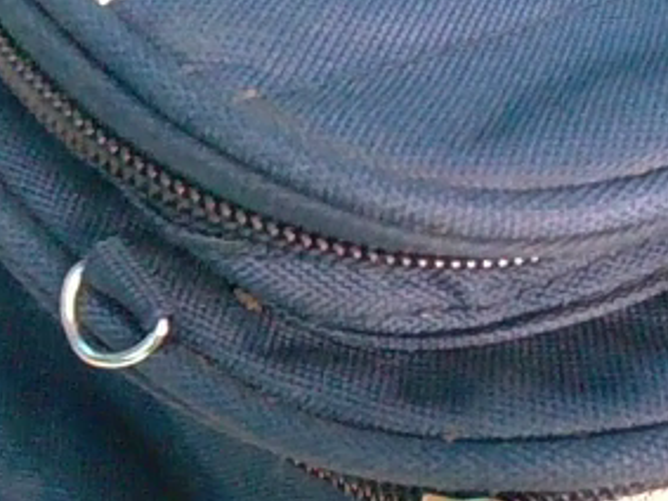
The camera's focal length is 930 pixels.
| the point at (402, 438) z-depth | 4 in |
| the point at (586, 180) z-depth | 3 in |
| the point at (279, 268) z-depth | 4 in |
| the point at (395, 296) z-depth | 4 in |
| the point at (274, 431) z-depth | 4 in |
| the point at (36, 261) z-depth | 4 in |
